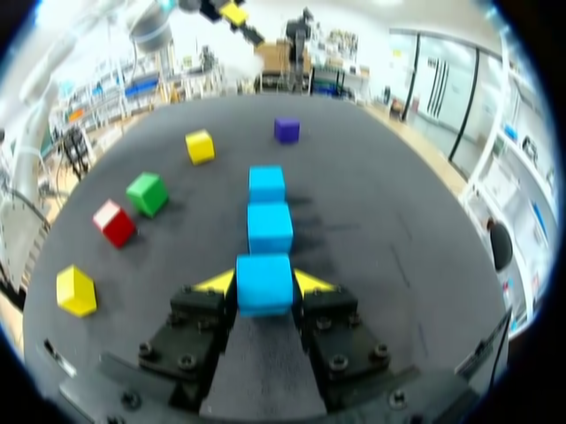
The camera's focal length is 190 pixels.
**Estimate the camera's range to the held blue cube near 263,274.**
From the viewpoint of this photo, the held blue cube near 263,274 is 3.7in away.

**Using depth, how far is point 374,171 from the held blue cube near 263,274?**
The Euclidean distance from point 374,171 to the held blue cube near 263,274 measures 8.6in.

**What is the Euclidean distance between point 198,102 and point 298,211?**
From point 198,102 to point 298,211 it is 19.1in.

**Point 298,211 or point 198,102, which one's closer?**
In this photo, of point 198,102 and point 298,211, the one closer to the camera is point 298,211.

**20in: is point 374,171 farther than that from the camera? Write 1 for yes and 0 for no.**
0

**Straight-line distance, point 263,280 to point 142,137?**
The vector from point 263,280 to point 142,137 has a length of 15.2in.

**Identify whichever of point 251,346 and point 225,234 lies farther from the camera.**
Out of point 251,346 and point 225,234, the one further from the camera is point 225,234.

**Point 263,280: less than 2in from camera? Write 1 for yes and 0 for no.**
0

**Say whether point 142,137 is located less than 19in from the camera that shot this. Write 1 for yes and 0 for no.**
1

